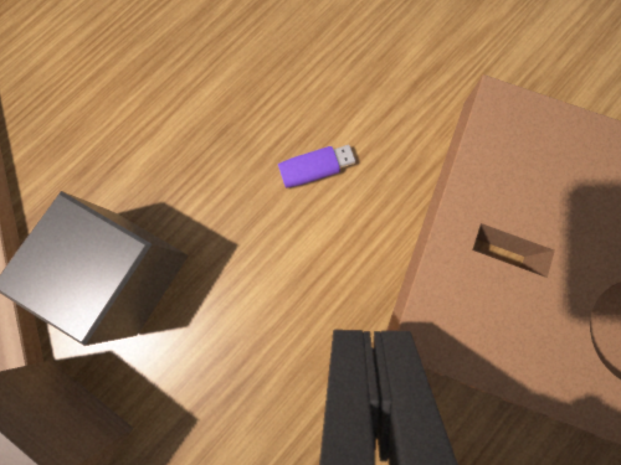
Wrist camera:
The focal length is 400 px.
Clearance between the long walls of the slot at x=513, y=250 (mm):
10 mm
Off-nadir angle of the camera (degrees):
10 degrees
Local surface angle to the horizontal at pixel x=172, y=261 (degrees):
90 degrees
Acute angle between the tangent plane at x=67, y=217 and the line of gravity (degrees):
90 degrees
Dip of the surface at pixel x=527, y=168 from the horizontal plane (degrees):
0 degrees
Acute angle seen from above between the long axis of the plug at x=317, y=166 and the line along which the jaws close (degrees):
20 degrees
